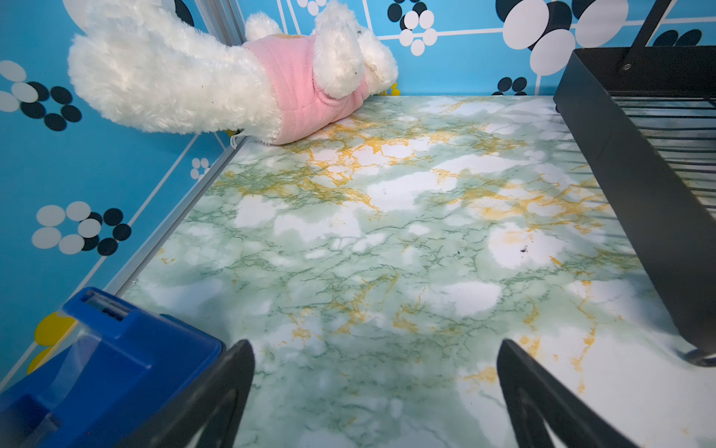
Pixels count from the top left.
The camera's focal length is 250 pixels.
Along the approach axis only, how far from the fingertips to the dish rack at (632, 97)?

About 26.4cm

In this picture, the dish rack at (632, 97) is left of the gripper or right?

Right

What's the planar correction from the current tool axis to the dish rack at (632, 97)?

31.6cm right; 6.7cm up

